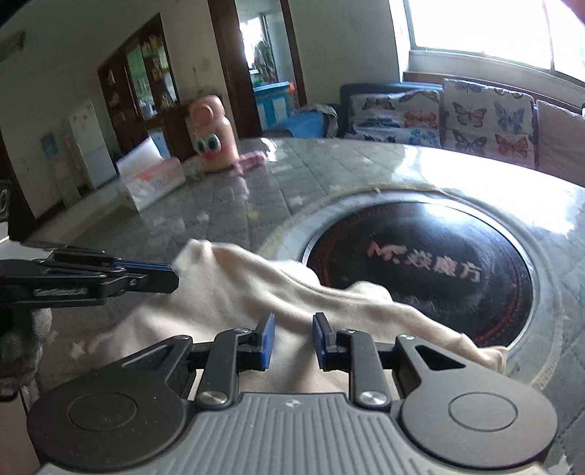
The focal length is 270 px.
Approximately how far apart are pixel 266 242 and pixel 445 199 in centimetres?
23.7

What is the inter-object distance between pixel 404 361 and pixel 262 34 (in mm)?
4544

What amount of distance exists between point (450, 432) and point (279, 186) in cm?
39.8

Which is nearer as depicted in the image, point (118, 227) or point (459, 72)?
point (118, 227)

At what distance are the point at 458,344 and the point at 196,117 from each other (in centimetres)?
53.0

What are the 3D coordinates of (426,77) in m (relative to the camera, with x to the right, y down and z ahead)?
(0.984, -1.300, 1.520)

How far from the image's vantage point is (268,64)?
3373 millimetres

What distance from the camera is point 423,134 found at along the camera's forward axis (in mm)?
1348

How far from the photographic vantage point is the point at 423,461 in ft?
0.12

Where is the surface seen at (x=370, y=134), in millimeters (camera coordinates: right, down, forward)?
(465, -709, 1466)

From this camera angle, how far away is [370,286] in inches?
8.10

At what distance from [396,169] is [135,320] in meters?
0.41

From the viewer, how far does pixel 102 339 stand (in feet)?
0.59

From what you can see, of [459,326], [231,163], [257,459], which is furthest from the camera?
[231,163]

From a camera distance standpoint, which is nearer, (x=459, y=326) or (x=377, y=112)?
(x=459, y=326)

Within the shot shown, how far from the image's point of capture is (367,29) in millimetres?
1377

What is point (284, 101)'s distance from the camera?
326.5 cm

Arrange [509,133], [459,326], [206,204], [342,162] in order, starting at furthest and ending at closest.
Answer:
[509,133] > [342,162] > [206,204] > [459,326]

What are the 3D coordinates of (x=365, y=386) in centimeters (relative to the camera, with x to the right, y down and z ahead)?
(1.8, 3.4, 6.1)

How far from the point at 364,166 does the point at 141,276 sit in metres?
0.37

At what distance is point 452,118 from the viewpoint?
1275mm

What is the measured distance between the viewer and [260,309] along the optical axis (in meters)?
0.19

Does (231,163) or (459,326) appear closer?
(459,326)
